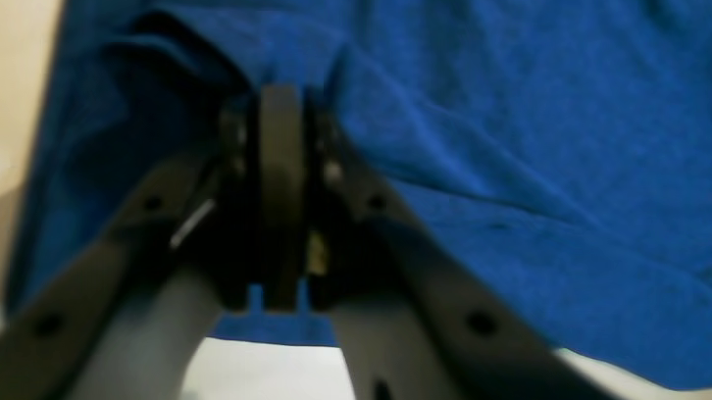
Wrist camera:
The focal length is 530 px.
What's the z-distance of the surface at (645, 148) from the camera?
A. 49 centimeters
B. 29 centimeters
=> B
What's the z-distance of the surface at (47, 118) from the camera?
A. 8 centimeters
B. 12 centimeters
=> B
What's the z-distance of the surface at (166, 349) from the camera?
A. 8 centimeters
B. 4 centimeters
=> A
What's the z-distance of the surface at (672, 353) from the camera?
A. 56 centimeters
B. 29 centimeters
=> B
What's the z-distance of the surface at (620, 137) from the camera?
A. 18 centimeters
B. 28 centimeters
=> B
